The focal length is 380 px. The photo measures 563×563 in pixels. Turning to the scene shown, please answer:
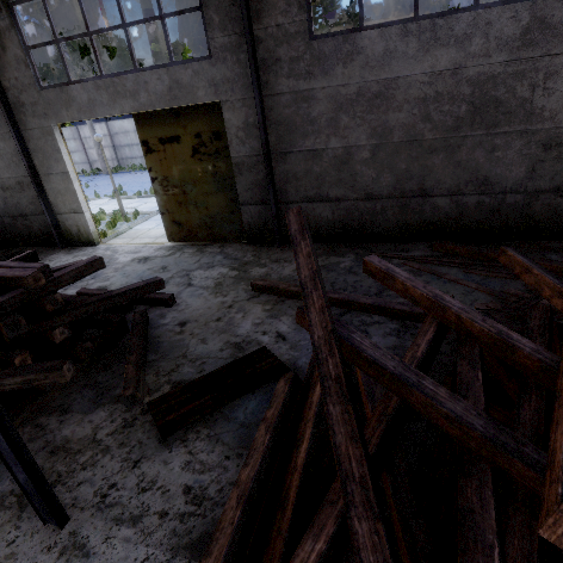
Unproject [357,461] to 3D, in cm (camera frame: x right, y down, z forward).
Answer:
(61, 143, 305)

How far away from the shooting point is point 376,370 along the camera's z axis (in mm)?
3767

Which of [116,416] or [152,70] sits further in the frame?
[152,70]

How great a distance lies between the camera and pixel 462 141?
833cm

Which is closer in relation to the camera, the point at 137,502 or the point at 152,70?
the point at 137,502

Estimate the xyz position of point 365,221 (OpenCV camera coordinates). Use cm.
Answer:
(219, -157, 983)

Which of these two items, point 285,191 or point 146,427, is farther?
point 285,191

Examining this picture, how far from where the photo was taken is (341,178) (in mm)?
9514

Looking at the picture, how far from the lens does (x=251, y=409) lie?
5.30 m

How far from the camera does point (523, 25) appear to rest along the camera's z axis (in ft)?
23.4

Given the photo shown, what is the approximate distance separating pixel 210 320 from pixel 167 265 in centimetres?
368

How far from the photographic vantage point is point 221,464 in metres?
4.58

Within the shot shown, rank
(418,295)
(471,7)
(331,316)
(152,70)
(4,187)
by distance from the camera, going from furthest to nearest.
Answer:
(4,187) → (152,70) → (471,7) → (418,295) → (331,316)

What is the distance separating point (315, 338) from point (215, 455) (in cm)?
207

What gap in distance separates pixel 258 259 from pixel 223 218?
6.84ft

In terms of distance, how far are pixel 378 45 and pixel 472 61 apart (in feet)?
6.36

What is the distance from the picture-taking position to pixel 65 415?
5.74 m

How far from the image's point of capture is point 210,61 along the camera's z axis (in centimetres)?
919

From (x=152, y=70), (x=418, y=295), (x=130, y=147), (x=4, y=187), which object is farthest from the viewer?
(x=130, y=147)

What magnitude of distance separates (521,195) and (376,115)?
374cm

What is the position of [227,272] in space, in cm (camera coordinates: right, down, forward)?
(-136, -23, 963)

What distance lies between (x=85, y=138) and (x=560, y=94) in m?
32.8

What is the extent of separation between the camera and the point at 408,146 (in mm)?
8701
